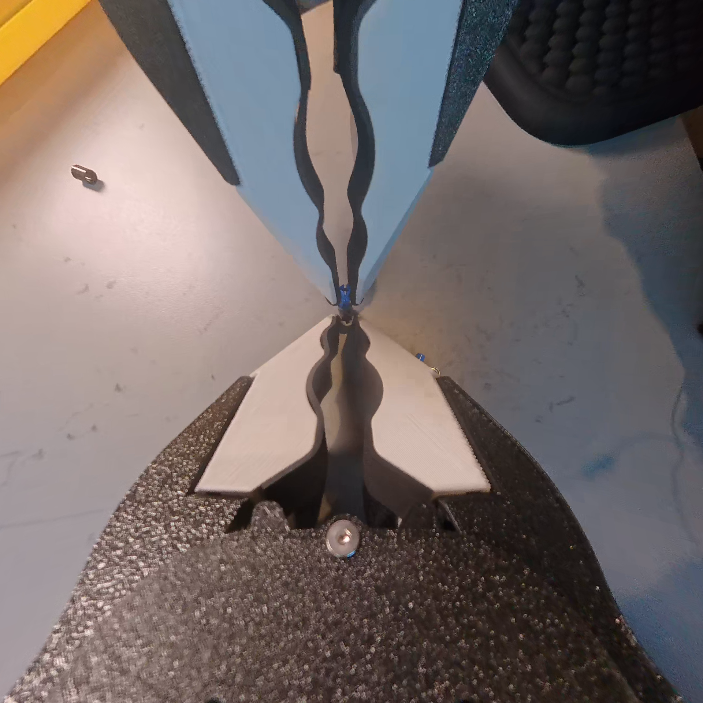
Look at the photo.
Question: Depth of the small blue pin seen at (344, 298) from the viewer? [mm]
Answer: approx. 140 mm

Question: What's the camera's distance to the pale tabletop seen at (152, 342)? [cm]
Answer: approx. 14.6 cm

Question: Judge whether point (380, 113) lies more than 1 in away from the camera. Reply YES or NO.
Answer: YES

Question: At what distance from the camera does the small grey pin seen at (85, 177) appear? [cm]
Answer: approx. 15.9 cm

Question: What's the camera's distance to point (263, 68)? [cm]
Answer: approx. 7.0 cm

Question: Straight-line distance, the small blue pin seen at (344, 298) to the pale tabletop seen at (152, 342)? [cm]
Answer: approx. 9.8 cm

